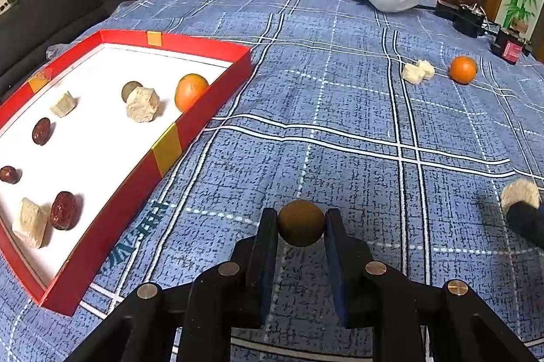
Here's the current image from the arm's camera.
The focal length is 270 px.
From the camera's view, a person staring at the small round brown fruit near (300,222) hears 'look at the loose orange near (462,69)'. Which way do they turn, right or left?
right
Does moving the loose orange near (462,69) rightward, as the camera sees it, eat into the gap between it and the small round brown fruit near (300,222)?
no
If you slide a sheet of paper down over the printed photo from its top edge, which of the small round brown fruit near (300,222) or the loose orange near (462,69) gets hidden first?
the loose orange
